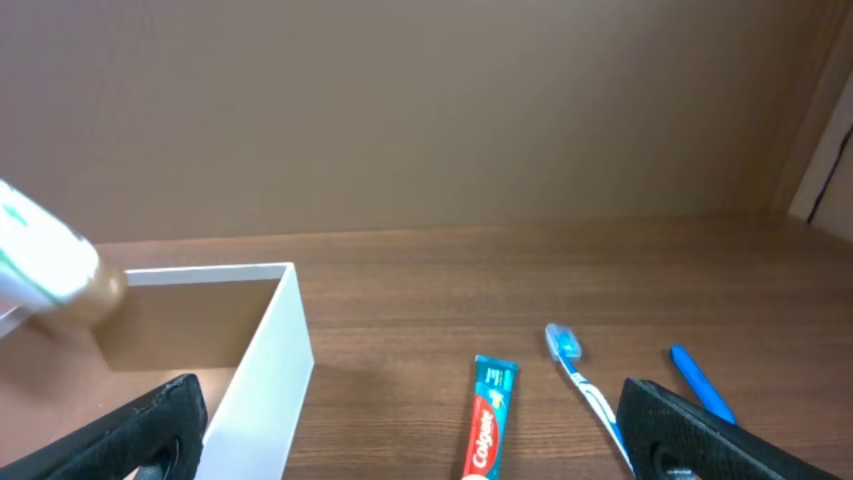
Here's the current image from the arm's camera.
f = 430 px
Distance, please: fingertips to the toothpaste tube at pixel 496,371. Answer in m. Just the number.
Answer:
0.270
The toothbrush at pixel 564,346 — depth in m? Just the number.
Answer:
0.372
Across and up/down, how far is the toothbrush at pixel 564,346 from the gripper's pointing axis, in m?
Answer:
right 0.121; down 0.167
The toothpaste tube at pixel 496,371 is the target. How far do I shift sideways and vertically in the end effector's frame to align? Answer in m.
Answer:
right 0.058; down 0.170
